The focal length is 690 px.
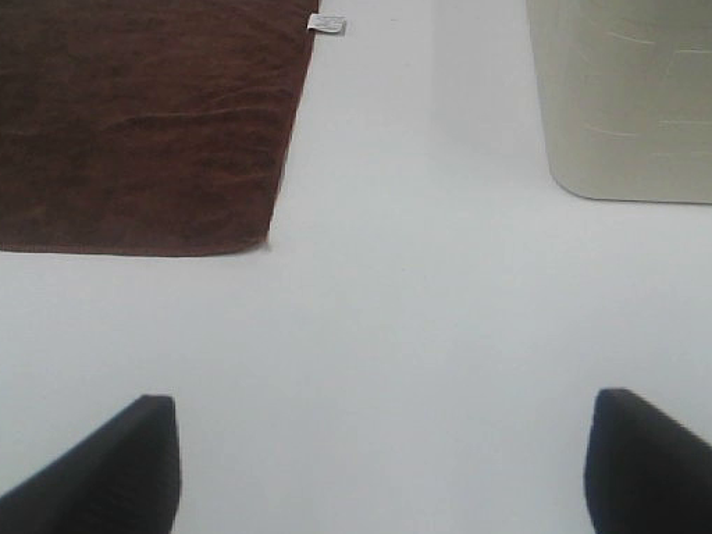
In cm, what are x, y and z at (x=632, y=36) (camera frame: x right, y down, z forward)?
(15.3, -12.8, 38.3)

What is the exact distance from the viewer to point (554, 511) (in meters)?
0.341

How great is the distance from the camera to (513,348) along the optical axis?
40.2cm

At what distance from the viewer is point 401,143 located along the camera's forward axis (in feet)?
1.695

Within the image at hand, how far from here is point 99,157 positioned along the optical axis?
509 mm

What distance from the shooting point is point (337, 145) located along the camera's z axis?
1.695ft

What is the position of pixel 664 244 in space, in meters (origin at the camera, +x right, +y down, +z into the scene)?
(0.201, -0.015, 0.451)

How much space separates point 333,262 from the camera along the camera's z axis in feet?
1.463

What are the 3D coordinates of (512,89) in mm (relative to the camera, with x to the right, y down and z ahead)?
(126, -143, 556)

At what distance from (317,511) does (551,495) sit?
11.6 centimetres

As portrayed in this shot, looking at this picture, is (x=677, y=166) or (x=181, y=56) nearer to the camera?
(x=677, y=166)

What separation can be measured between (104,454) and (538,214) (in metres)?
0.410

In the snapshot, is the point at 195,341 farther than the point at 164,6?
No

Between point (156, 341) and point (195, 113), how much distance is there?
0.204 meters

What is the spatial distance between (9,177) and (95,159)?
0.057m

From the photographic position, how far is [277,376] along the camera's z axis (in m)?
0.393

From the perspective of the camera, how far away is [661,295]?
424 mm

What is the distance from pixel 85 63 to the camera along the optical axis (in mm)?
581

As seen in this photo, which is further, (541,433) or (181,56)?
(181,56)

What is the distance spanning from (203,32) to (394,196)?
256mm

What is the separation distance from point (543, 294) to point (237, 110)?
27.3 centimetres

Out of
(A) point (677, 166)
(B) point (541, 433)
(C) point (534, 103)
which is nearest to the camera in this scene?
(B) point (541, 433)

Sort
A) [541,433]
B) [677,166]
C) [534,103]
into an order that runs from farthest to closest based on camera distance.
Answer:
[534,103], [677,166], [541,433]
